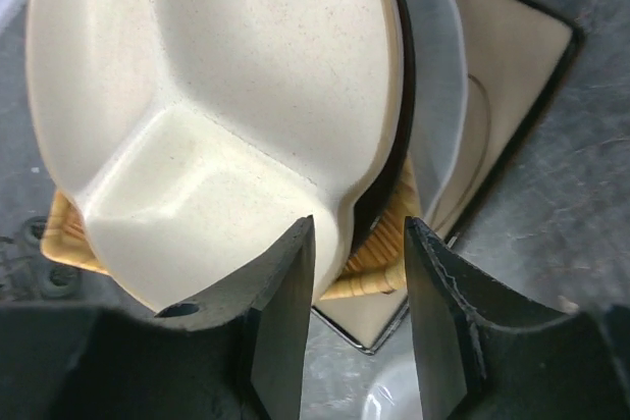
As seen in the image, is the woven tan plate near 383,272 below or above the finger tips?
Below.
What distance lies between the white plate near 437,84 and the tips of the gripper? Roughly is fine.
Approximately 7 cm.
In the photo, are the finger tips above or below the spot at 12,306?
Above.
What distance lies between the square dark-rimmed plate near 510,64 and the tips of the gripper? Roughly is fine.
Approximately 11 cm.
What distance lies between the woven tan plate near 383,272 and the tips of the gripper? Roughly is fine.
Approximately 5 cm.
